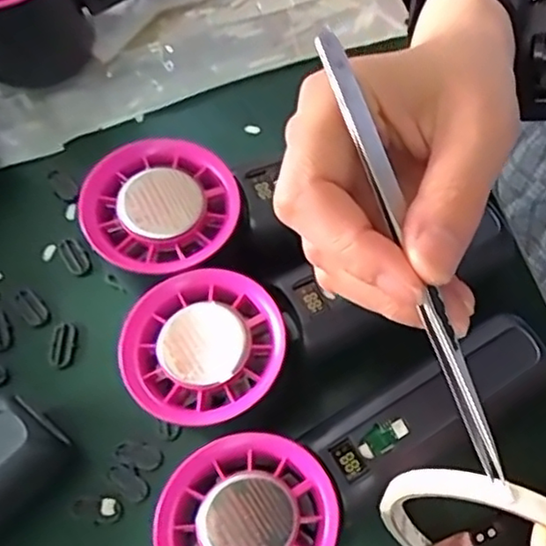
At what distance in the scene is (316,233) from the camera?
175 millimetres

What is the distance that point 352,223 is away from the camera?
0.17 m

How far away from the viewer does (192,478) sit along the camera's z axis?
0.742ft

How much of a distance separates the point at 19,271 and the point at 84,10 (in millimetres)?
136

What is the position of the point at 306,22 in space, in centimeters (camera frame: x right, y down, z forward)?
(2.0, -13.1, 35.6)

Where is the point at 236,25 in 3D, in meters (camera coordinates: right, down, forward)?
(-0.015, -0.128, 0.361)

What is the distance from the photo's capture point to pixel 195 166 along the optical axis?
0.904ft

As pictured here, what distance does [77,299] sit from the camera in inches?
12.44

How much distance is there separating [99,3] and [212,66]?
5.8 cm

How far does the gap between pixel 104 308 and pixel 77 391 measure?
0.04 metres

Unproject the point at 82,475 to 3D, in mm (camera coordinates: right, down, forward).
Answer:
(-74, 83, 284)

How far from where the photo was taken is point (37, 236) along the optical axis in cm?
33.4

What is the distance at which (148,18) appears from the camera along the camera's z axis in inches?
14.48

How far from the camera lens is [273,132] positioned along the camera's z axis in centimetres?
34.0

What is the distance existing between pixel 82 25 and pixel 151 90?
0.163 feet

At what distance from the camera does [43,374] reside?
0.31m

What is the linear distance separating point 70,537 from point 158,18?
0.832 ft
